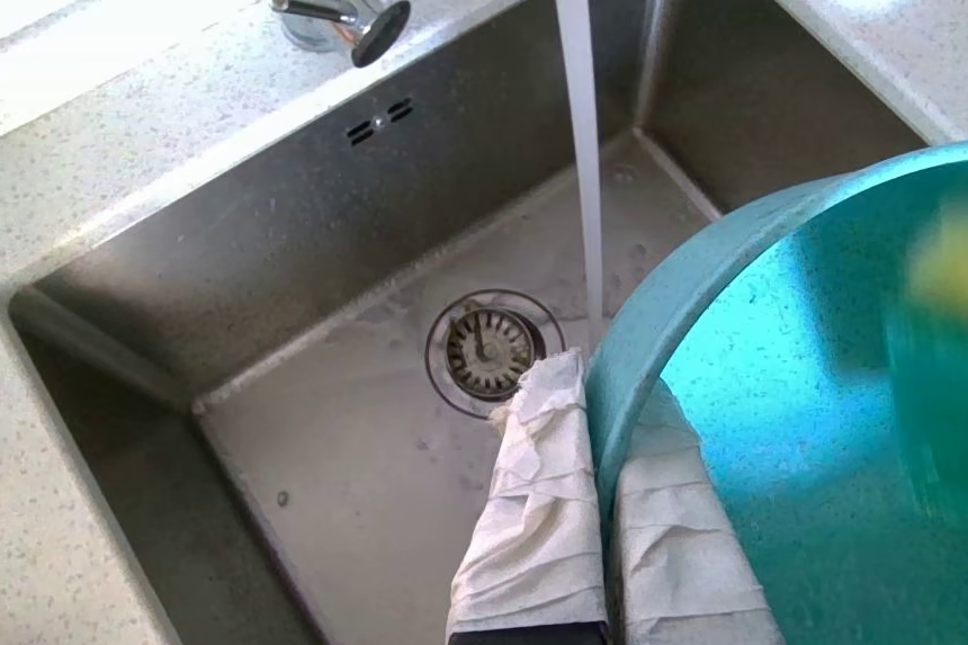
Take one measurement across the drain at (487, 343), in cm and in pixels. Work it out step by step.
True size ≈ 11.3 cm
Endpoints: (436, 389), (535, 301)
Size in pixels = √((535 − 436)² + (389 − 301)²) = 132 px
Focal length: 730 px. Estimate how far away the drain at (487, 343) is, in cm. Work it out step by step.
Depth = focal length × true size ÷ size in pixels = 730 × 11.3 ÷ 132 = 62.5 cm
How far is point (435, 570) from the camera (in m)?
0.56
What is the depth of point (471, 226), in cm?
63.7
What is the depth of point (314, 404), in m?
0.60
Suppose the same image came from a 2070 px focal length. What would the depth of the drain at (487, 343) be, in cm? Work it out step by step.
Depth = focal length × true size ÷ size in pixels = 2070 × 11.3 ÷ 132 = 177.2 cm
